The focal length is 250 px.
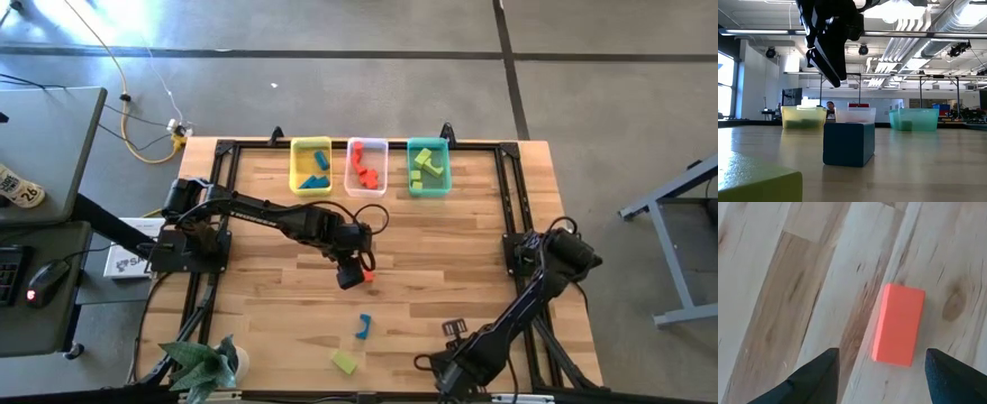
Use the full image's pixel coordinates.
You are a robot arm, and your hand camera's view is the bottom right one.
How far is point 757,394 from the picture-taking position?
19.0 cm

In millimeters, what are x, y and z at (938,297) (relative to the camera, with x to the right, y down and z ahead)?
(71, -4, 206)

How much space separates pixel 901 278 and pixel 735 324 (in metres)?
0.133

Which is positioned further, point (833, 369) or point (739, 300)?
point (739, 300)

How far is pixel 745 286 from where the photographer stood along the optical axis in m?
0.194

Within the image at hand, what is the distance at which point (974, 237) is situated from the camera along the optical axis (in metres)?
0.211

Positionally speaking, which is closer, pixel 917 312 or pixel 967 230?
pixel 917 312

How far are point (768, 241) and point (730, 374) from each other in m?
0.105

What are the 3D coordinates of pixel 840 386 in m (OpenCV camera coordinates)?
(-0.010, 0.065, 0.195)

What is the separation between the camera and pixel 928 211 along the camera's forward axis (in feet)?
0.687

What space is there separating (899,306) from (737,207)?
0.143 meters

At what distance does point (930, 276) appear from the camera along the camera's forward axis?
0.207 m

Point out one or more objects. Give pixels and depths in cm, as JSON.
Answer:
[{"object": "red-orange bar", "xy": [897, 323], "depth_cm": 18.9}]

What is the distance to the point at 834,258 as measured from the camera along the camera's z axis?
0.201 m

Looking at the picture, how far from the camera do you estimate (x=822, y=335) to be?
0.645 feet

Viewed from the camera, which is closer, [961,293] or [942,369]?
[942,369]

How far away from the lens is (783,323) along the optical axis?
0.640ft

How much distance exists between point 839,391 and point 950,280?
128 mm
